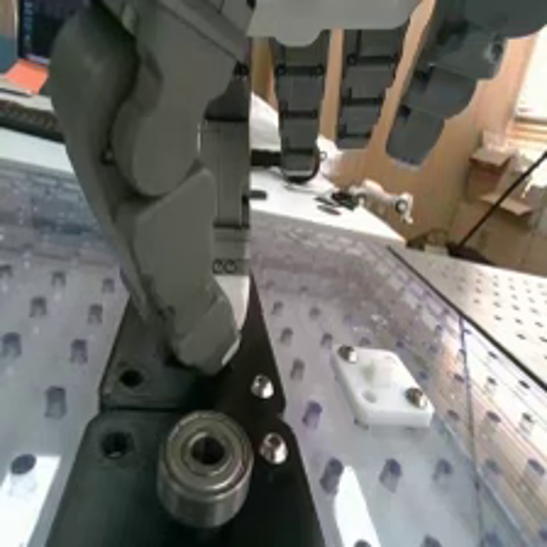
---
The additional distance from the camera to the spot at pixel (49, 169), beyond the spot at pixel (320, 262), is 250 millimeters.
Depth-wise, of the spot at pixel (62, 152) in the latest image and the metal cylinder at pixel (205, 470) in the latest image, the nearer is the metal cylinder at pixel (205, 470) in the latest image.
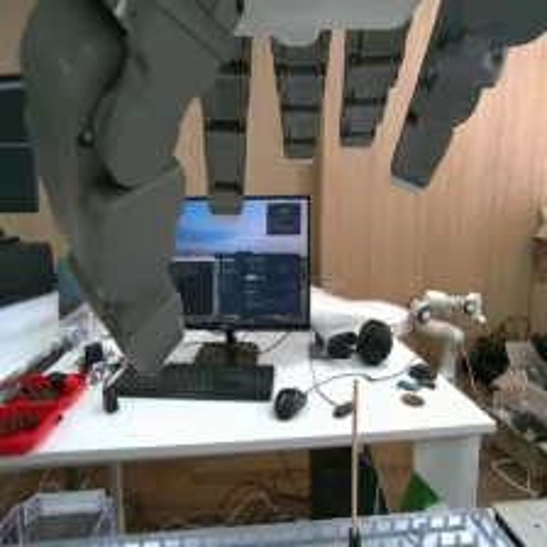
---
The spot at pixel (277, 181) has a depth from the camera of 2799 millimeters.
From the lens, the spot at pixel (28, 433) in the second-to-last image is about 106 millimeters away.
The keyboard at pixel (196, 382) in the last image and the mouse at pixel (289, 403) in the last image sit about 282 millimeters from each other.
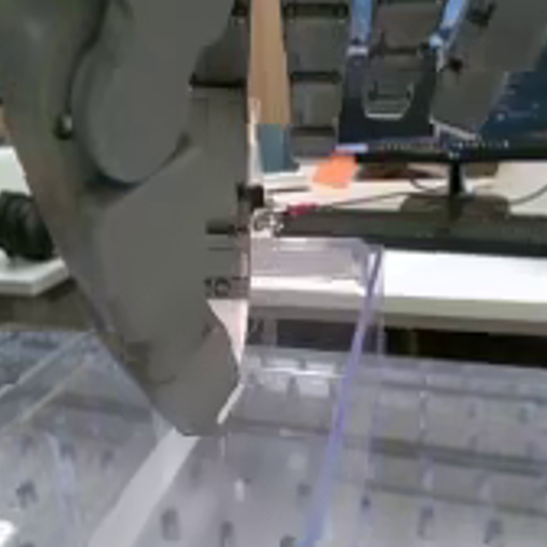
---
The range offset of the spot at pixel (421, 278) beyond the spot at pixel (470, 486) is 412 millimeters.
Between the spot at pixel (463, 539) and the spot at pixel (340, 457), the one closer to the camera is the spot at pixel (340, 457).
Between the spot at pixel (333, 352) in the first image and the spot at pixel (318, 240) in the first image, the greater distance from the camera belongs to the spot at pixel (318, 240) in the first image.
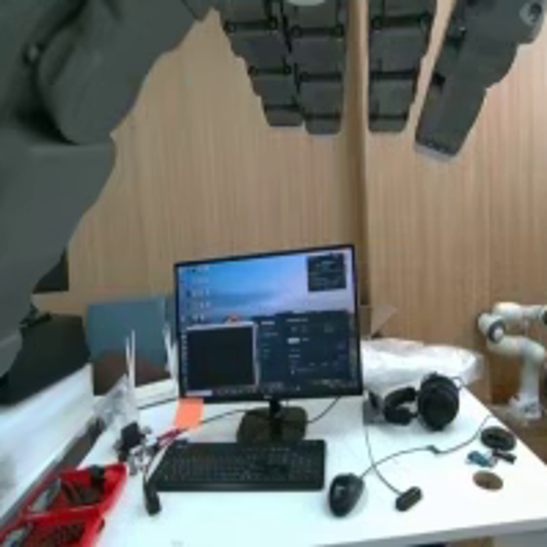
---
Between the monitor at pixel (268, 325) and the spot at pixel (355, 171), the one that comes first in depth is the monitor at pixel (268, 325).
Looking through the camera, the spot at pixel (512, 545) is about 768 millimeters away.
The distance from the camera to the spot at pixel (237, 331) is 1129 millimeters.
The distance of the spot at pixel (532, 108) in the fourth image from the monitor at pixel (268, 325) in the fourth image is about 2578 millimeters.
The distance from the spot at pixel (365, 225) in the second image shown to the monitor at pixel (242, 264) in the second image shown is 1772 millimeters.
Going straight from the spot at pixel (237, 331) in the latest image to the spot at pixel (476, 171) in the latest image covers 2194 millimeters.
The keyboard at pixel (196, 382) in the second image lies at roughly 922 millimeters from the camera.
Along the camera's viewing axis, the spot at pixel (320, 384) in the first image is 161 millimeters out.
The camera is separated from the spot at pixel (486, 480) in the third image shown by 184 millimeters.
